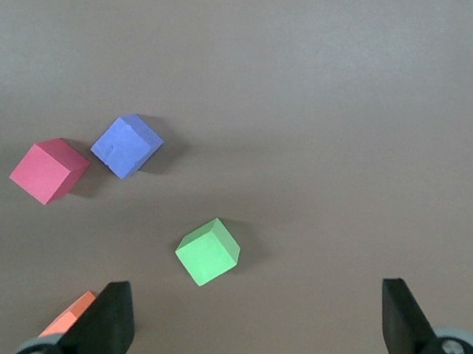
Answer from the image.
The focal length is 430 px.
If the green cube near (210, 250) shifted slightly left in the frame, would the horizontal distance between the green cube near (210, 250) and the red block near (51, 168) shrink?
=> Yes.
A curtain drawn across the picture starting from the right side would cover which first, the purple block near (128, 143) or the green cube near (210, 250)?
=> The green cube.
Sweeping the gripper from the image's right edge toward its left edge, which object does it meet first, the red block near (51, 168) or the purple block near (128, 143)?
=> The purple block.
